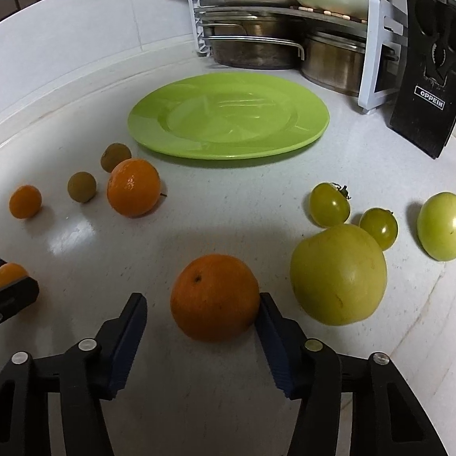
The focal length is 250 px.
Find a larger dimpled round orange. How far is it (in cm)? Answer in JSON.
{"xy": [215, 297], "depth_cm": 9.7}
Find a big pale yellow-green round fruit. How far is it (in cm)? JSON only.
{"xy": [338, 274], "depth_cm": 8.8}
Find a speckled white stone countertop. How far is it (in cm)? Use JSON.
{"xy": [217, 415], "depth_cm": 9.4}
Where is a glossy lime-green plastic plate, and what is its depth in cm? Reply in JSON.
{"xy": [228, 116], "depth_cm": 24.5}
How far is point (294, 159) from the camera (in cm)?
19.6
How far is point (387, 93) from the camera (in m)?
0.240
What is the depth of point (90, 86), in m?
0.396
